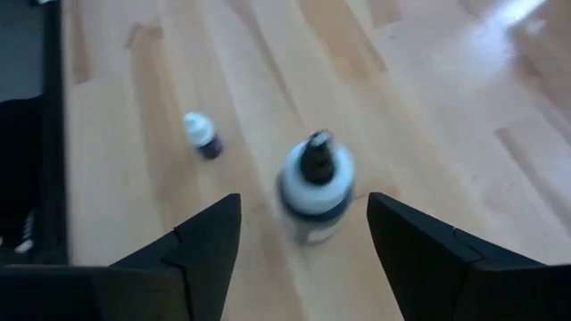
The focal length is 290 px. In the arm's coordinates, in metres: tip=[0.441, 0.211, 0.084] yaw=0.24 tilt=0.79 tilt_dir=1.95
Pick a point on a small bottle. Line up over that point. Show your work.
Small bottle: pixel (199, 128)
Spot straight below the gripper: (312, 210)
Offset right in the picture: about -0.072 m
Offset up in the picture: about 0.067 m
Picture right, in the arm's axes = (cos(yaw), sin(yaw)) = (cos(0.24), sin(0.24)) = (0.971, 0.238)
Picture up, in the arm's axes = (-sin(yaw), cos(yaw)) = (-0.238, 0.971)
Move = offset right * picture right + offset up * picture up = -0.072 * (0.971, 0.238) + 0.067 * (-0.238, 0.971) = (-0.086, 0.048) m
Target = tip + move = (0.441, 0.211) + (-0.086, 0.048) = (0.355, 0.259) m
Length of the move = sqrt((-0.086)^2 + 0.048^2) = 0.098 m
Already lined up (within 0.02 m)? 0.098 >= 0.02, so no
